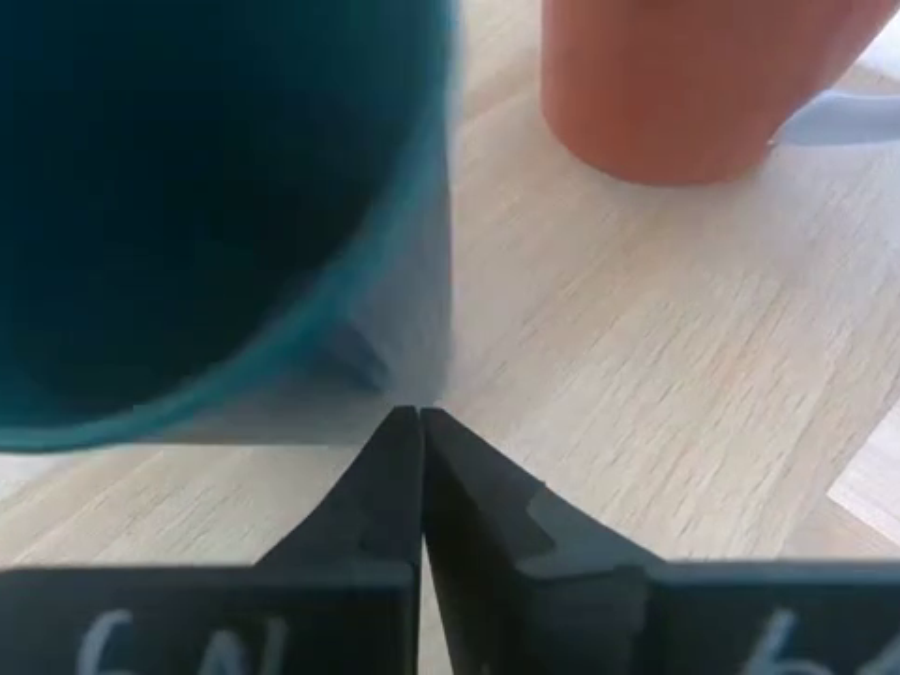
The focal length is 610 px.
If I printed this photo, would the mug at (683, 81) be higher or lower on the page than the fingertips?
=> Higher
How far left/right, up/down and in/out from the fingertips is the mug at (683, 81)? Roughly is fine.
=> Right by 66 mm, up by 62 mm and forward by 66 mm
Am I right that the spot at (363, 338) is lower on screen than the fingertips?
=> No
